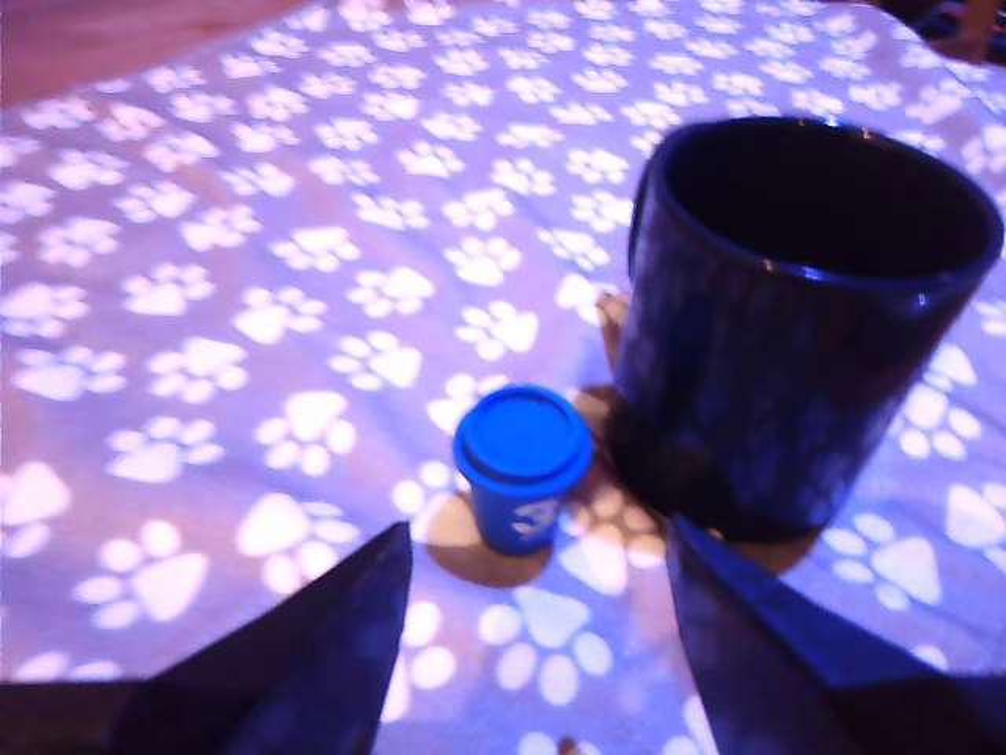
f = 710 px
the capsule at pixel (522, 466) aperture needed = 33 millimeters
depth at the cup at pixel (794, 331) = 157 millimeters
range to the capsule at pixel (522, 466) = 173 millimeters
